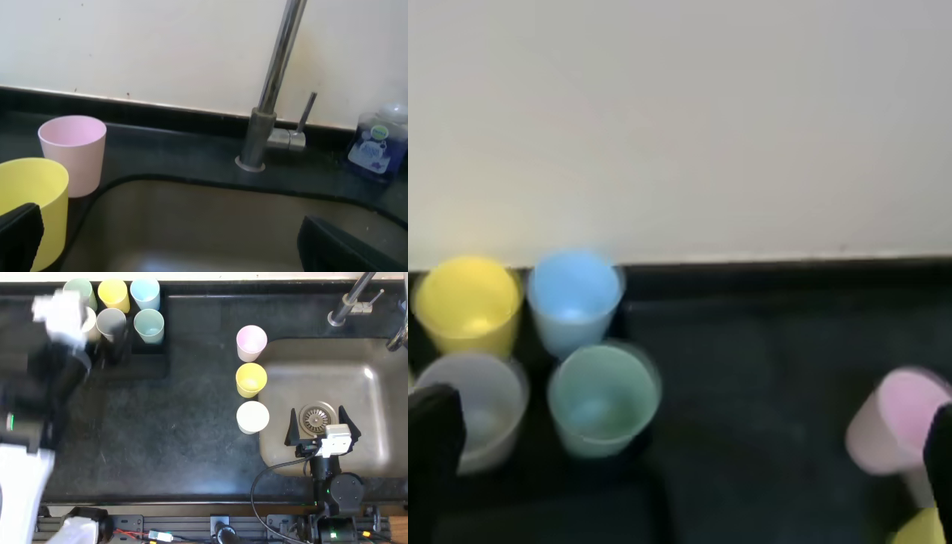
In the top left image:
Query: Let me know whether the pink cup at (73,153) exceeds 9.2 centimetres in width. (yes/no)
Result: no
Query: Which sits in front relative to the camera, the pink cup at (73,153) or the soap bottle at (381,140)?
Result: That would be the pink cup.
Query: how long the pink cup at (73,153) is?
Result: Estimated 10.4 centimetres.
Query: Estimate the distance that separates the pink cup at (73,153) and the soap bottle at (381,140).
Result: Around 46.9 centimetres.
